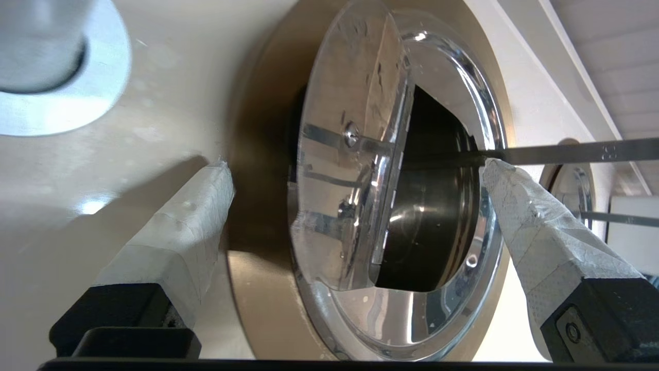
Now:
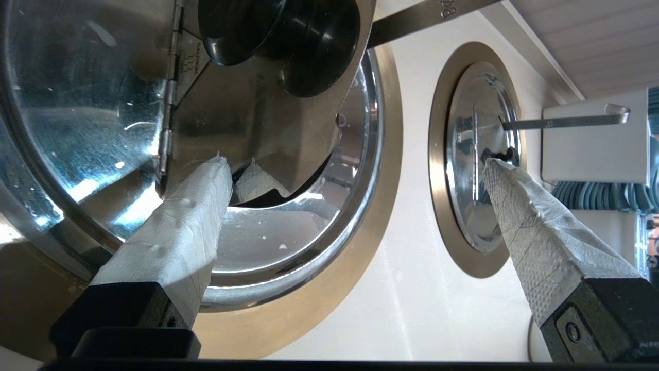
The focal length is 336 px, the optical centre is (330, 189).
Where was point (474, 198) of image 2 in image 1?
hidden
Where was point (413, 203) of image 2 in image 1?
[513, 289]
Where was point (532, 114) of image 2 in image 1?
[603, 202]
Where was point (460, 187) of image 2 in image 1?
hidden
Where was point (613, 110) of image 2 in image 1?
out of view
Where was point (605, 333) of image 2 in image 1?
on the gripper
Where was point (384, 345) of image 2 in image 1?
out of view
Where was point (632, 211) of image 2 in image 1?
out of view
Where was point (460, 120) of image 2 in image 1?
hidden
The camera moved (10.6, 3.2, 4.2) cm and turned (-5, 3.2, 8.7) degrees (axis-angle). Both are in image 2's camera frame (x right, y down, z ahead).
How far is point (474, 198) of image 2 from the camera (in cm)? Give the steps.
Same point in image 1: hidden, so can't triangulate
Estimated depth ≈ 42.7 cm
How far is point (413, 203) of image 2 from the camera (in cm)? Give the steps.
Same point in image 1: (513, 289)
Lens distortion: small
Corrected for the turn = (513, 289) rotated by (5, -3.2, -8.7) degrees = (497, 230)
Disparity in x = 497 - 413 = 84 px
Pixels from centre = 497 - 330 = 167 px
Depth = (focal length × move right - pixels from centre × move ahead) / disparity = (336 × 10.6 - 167 × 4.2) / 84 = (3561.6 - 701.4) / 84 = 2860.2 / 84 = 34.0 cm
